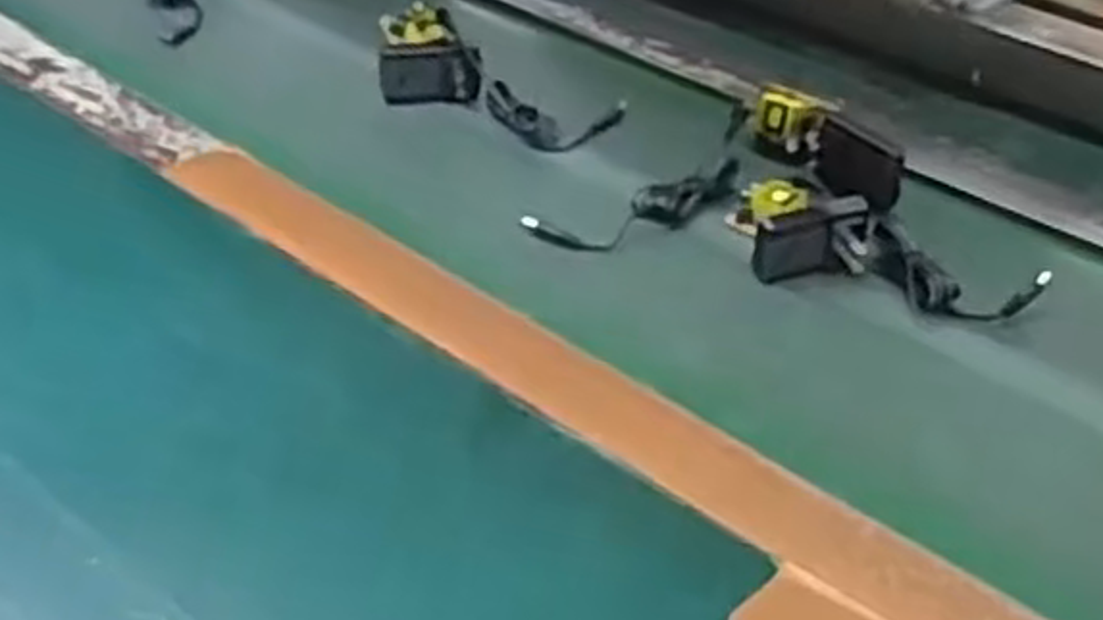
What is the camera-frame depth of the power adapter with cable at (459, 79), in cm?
94.8
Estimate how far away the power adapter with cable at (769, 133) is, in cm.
86.8
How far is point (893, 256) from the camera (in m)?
0.78
